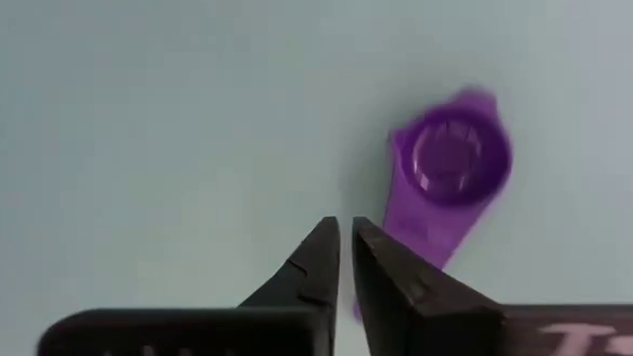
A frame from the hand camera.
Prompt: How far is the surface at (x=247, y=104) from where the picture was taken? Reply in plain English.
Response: The camera is separated from the surface at (x=247, y=104) by 20.5 cm.

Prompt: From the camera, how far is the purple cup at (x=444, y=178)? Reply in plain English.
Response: Relative to the camera, the purple cup at (x=444, y=178) sits at a depth of 18.3 cm.

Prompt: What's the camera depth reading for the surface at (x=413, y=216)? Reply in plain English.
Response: The z-distance from the camera to the surface at (x=413, y=216) is 17.6 cm.

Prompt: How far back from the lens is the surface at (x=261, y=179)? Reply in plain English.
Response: The camera's distance to the surface at (x=261, y=179) comes out to 20.6 cm.

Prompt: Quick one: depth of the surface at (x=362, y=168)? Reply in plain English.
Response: The camera is separated from the surface at (x=362, y=168) by 19.7 cm.

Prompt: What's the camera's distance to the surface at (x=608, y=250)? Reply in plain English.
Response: The camera's distance to the surface at (x=608, y=250) comes out to 18.3 cm.

